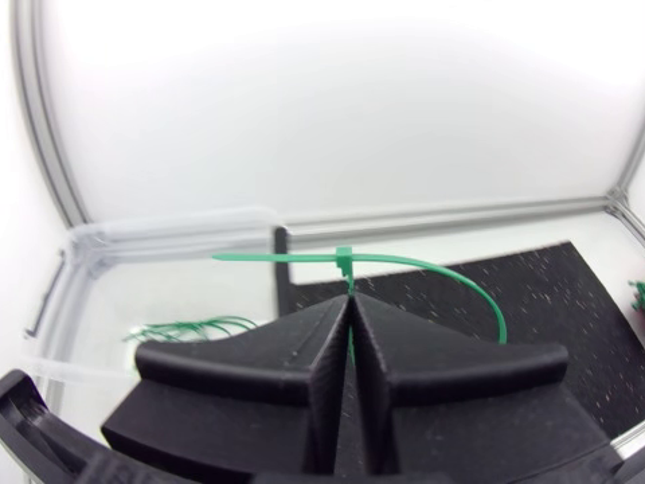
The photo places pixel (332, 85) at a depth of 374 millimetres.
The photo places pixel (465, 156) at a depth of 482 millimetres.
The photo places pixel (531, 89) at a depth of 393 millimetres.
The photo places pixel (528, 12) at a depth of 292 millimetres.
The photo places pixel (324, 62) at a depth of 350 millimetres.
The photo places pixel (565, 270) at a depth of 442 millimetres.
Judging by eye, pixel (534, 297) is 407 millimetres from the camera.
